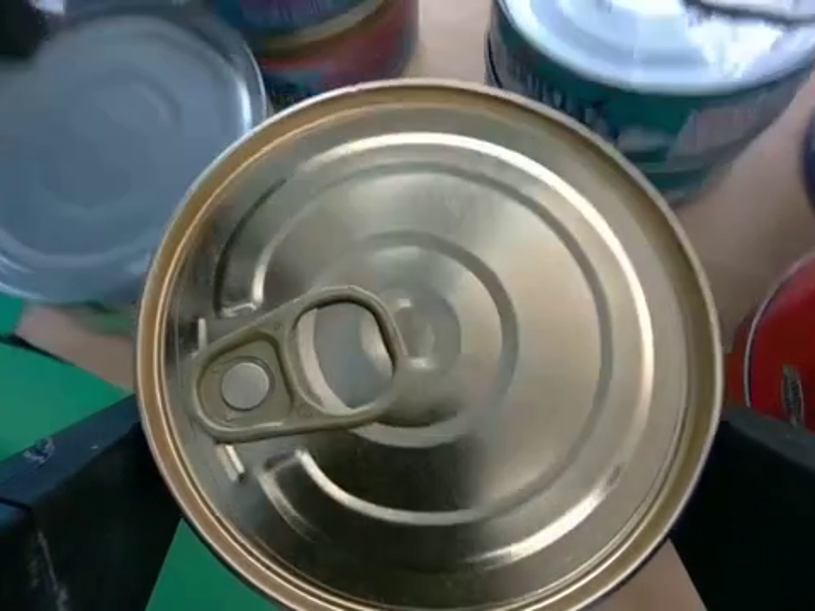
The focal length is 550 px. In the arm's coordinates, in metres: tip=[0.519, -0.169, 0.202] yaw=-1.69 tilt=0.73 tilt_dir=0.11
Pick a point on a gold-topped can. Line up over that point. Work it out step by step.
Gold-topped can: at (427, 340)
Going straight down, the gripper lands at: (428, 400)
Gap right in the picture ≈ 0.003 m
Gap up in the picture ≈ 0.004 m
Picture right, in the arm's axes = (cos(yaw), sin(yaw)) = (cos(-1.69), sin(-1.69)) = (-0.119, -0.993)
Picture up, in the arm's axes = (-sin(yaw), cos(yaw)) = (0.993, -0.119)
Move = gap right × picture right + gap up × picture up = 0.003 × (-0.119, -0.993) + 0.004 × (0.993, -0.119) = (0.004, -0.003) m
Goal = tip + move = (0.519, -0.169) + (0.004, -0.003) = (0.523, -0.172) m
Distance to move = √(0.004² + (-0.003)²) = 0.005 m
Already lined up (within 0.02 m)? 0.005 < 0.02, so yes
